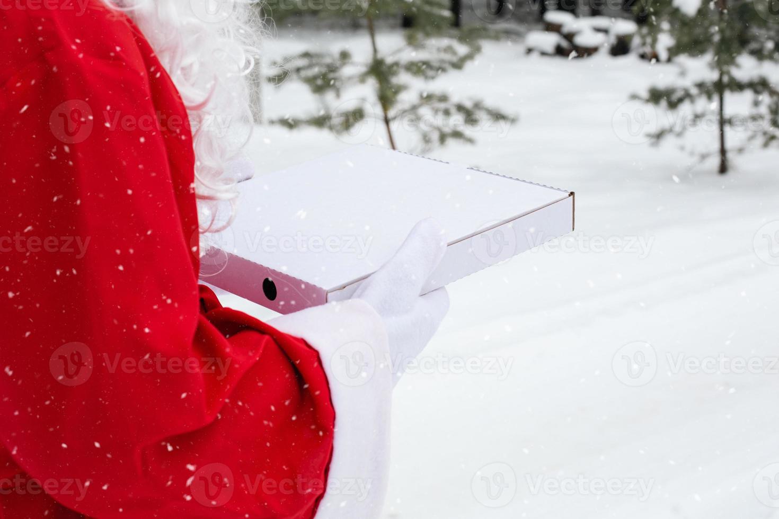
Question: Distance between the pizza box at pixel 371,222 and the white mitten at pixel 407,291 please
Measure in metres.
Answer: 0.15 meters

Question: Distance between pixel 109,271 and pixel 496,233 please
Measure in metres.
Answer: 0.43 meters

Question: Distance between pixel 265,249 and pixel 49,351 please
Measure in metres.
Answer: 0.29 meters

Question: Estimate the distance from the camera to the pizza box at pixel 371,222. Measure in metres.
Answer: 1.31 meters

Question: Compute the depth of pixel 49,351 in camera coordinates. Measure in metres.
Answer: 1.00 meters

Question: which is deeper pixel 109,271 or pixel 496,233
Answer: pixel 496,233

